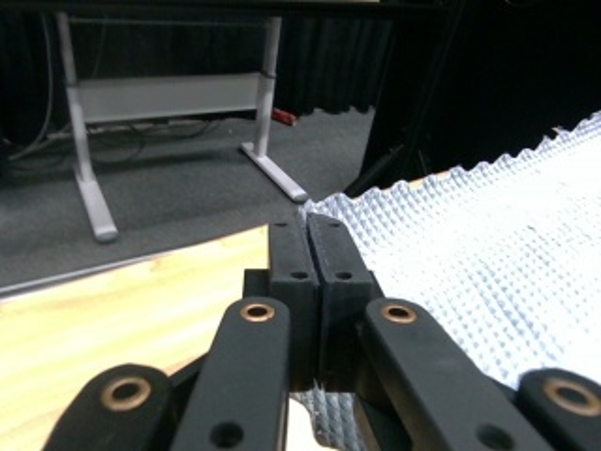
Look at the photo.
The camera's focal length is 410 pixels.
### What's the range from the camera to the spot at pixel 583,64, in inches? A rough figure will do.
About 42 in

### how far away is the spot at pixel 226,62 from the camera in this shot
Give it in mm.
About 1863 mm

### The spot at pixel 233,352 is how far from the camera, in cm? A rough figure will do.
About 6 cm

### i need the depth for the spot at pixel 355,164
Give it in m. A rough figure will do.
About 1.96 m

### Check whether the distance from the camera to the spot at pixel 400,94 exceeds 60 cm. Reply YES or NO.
YES

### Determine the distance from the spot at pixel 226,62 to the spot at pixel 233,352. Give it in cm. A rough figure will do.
About 199 cm

